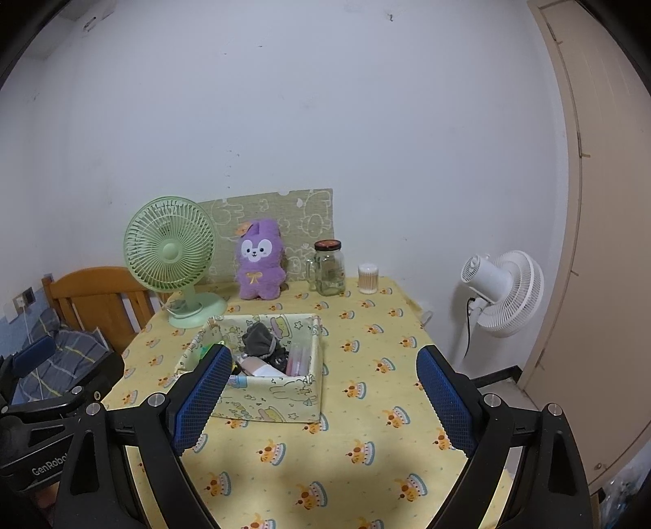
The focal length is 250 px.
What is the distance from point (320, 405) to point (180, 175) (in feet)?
2.408

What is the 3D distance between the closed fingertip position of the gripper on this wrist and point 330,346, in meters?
0.368

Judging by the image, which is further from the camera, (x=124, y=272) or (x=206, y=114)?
(x=124, y=272)

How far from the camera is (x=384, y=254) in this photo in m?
0.774

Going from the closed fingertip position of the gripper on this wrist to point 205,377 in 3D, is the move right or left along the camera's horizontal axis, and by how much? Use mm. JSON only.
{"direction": "left", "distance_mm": 46}

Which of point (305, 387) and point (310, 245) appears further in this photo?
point (310, 245)

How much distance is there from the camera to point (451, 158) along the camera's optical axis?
0.663 m

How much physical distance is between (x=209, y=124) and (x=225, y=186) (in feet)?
0.680

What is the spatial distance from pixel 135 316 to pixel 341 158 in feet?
3.158

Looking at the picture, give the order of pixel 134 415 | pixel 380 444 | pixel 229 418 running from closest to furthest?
pixel 134 415
pixel 380 444
pixel 229 418

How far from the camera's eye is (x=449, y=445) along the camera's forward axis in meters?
0.250

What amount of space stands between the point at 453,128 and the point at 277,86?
55.9 cm

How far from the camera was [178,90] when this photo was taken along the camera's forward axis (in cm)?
52.2

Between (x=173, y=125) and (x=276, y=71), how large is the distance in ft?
1.171

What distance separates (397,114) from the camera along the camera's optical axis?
609 mm

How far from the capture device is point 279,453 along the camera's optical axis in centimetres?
26.9

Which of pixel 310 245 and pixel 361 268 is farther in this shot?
pixel 310 245

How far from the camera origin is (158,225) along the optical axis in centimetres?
43.0

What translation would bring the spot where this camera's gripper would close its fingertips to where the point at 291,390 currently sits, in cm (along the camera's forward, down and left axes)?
(15.3, 10.0, 4.0)

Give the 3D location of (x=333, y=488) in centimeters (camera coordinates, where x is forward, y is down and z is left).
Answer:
(21.9, 24.7, -1.1)

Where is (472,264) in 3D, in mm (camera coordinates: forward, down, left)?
(656, -42, -448)

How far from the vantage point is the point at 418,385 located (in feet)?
1.198

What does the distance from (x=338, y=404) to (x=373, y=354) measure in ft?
0.446

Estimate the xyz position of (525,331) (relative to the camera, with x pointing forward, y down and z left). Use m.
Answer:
(0.957, 0.273, -1.040)

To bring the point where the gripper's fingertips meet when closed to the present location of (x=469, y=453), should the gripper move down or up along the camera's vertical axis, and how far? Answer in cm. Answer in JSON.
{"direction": "down", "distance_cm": 1.8}

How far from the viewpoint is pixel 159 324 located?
0.570m

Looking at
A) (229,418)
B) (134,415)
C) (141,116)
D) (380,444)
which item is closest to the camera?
(134,415)
